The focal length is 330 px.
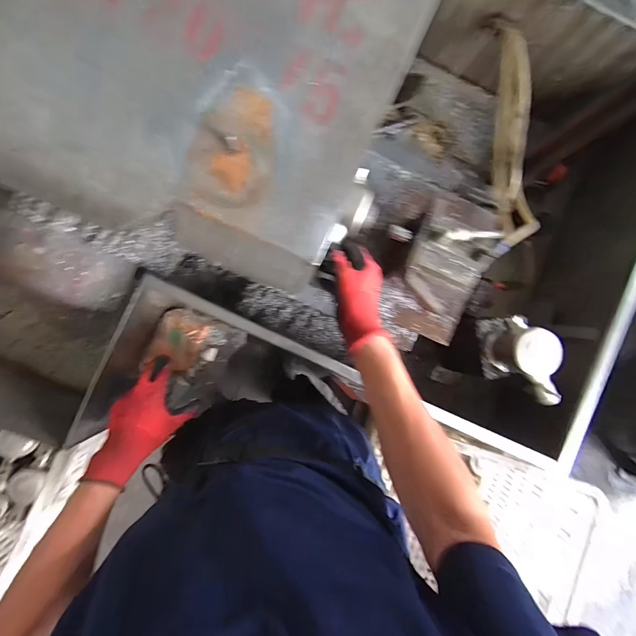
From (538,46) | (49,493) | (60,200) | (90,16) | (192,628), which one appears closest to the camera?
(192,628)

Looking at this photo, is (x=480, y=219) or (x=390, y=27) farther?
(x=480, y=219)

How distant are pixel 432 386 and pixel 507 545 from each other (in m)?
0.411

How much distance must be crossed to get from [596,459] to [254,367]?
1.850m

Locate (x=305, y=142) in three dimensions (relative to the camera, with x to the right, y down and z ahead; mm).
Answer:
(-13, -183, 341)

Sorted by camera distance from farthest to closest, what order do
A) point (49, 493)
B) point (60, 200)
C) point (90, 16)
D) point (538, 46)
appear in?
point (538, 46) → point (49, 493) → point (60, 200) → point (90, 16)

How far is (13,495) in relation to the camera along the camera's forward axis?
68.5 cm

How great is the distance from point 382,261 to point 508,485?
2.171ft

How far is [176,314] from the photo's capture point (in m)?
0.598

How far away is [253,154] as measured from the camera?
13.53 inches

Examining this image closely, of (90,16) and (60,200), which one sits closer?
(90,16)

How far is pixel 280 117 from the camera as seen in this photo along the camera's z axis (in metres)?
0.335

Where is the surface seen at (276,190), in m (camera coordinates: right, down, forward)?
(-0.046, -0.140, 0.359)

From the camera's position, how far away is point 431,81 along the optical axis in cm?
71.6

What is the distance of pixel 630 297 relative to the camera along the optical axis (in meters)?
0.542

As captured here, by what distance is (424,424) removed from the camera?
14.26 inches

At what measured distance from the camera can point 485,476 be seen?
0.846 m

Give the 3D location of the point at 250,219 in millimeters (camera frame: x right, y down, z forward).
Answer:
(-77, -111, 367)

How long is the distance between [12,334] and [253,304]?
0.499 metres

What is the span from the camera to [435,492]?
33.8 cm

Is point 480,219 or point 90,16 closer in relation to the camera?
point 90,16

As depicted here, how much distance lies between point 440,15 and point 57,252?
2.710 feet

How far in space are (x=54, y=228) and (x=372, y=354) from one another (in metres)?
0.390
